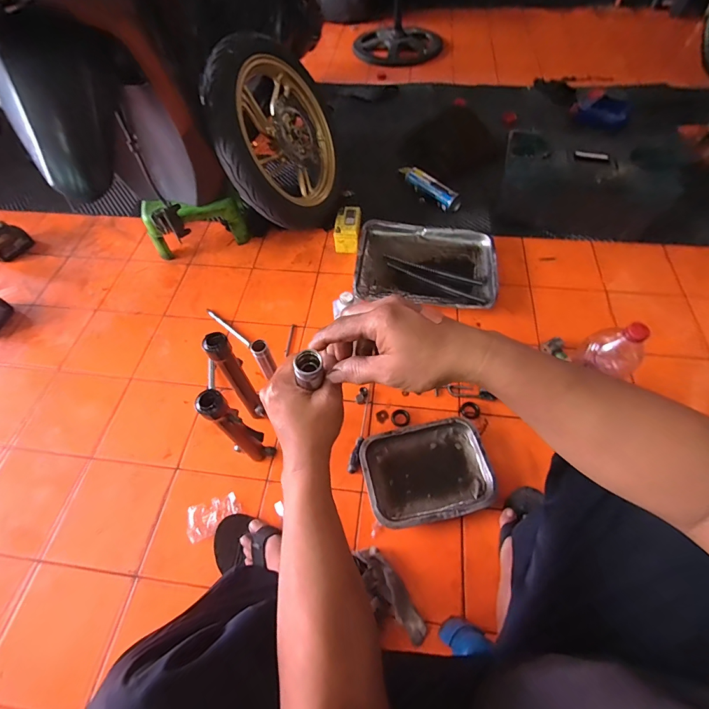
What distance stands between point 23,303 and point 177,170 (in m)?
0.604

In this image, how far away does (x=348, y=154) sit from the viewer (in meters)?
1.458

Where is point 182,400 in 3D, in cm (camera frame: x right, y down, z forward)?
(-41.0, 10.8, 87.7)

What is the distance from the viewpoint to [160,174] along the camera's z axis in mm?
1000

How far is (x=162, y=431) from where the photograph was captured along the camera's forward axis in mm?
836

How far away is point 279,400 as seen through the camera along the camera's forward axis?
0.341 meters

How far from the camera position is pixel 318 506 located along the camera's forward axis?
1.087 ft

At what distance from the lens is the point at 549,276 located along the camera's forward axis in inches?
40.18

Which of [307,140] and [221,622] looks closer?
[221,622]

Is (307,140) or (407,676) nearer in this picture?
(407,676)

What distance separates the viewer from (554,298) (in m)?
1.000

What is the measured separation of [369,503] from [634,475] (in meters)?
0.533

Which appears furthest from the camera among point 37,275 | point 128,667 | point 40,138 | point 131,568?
point 37,275

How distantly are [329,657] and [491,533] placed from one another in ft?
1.642

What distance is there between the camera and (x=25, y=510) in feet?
2.487

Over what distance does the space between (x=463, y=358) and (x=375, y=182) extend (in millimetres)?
1270

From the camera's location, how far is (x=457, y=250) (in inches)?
42.97

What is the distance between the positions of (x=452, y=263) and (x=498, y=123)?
2.785 feet

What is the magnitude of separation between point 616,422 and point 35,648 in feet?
3.093

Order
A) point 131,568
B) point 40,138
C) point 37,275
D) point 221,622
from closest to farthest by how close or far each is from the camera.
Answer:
point 221,622
point 40,138
point 131,568
point 37,275

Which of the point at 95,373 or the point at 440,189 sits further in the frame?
the point at 440,189

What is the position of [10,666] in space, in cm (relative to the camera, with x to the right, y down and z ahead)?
(-58.6, 53.0, 62.7)

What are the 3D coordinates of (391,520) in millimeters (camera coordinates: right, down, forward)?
(70, 313, 693)
